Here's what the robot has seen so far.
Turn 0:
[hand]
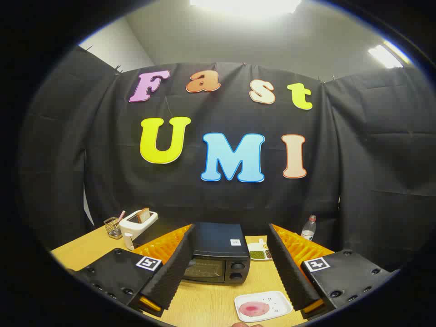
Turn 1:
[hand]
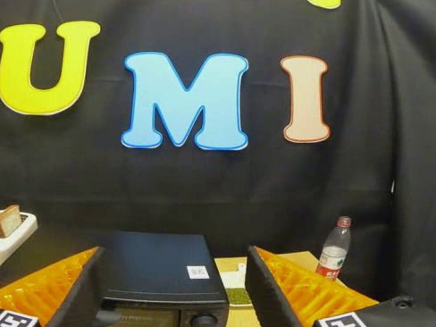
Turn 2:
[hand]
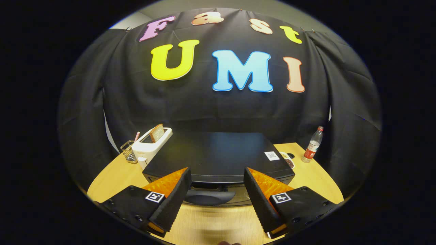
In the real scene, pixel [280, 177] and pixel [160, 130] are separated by 450 mm, point to point.
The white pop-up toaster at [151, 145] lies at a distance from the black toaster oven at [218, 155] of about 237 mm.
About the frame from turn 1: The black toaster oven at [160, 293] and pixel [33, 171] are 567 mm apart.
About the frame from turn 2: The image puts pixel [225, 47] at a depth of 469 mm.
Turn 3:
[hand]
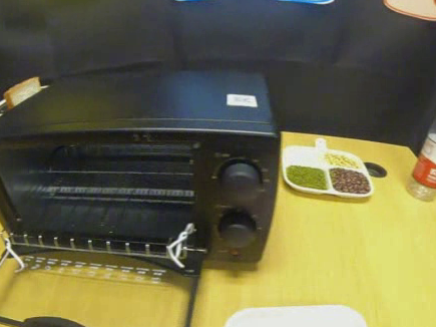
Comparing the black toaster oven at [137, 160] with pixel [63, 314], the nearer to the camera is pixel [63, 314].
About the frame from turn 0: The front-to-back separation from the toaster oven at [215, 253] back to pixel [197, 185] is 457 mm.
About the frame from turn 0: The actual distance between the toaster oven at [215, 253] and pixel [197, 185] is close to 485 mm.
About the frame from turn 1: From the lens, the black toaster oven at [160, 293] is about 332 mm away.
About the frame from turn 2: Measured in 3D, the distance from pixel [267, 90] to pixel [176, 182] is 634 mm.
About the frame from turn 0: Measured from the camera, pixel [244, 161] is 769 mm away.
